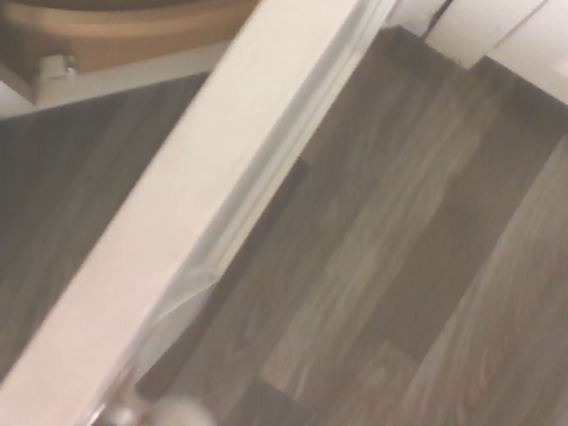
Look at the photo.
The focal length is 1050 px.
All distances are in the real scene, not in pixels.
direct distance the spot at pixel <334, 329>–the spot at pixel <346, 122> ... 8.1 in
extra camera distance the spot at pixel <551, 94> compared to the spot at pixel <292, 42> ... 31.9 in
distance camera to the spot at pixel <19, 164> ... 41.0 in
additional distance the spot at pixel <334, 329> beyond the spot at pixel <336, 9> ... 31.5 in
